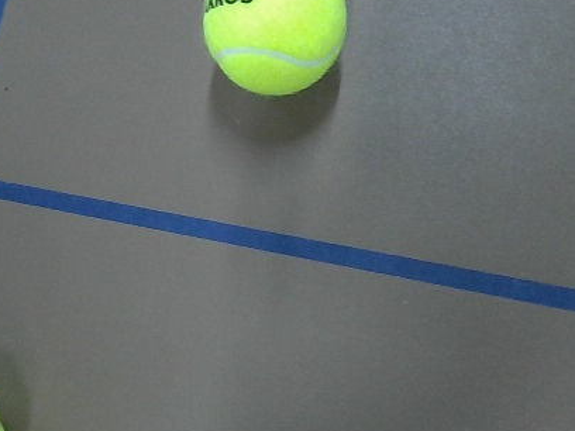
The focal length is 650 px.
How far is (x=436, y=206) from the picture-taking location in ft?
1.050

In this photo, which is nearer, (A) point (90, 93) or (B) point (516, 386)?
(B) point (516, 386)

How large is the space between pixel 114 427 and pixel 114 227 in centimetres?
10.3

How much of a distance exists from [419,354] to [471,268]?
48mm

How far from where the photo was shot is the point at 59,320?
1.116 ft

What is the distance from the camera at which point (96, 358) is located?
333 millimetres

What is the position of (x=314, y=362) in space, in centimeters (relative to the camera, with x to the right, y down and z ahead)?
(1.3, 7.2, 31.6)

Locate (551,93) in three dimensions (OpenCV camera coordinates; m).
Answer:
(0.128, -0.059, 0.321)

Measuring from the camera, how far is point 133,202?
0.345 m

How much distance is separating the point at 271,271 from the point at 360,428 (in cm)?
8.7

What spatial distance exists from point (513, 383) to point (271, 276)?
0.409 feet

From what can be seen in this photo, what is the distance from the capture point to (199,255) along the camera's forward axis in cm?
33.4

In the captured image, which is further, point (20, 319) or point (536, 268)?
point (20, 319)

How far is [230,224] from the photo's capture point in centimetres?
33.4

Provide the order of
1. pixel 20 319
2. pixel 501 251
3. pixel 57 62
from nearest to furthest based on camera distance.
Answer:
pixel 501 251, pixel 20 319, pixel 57 62

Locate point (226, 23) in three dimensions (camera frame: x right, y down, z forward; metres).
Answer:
(-0.027, -0.085, 0.290)

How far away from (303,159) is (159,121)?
0.082m

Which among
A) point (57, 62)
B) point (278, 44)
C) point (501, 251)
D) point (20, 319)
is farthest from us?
point (57, 62)

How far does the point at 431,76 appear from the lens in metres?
0.332

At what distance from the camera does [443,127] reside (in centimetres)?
32.6

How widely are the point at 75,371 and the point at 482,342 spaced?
0.672 feet

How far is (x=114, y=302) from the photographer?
337mm

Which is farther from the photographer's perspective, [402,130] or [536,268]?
[402,130]
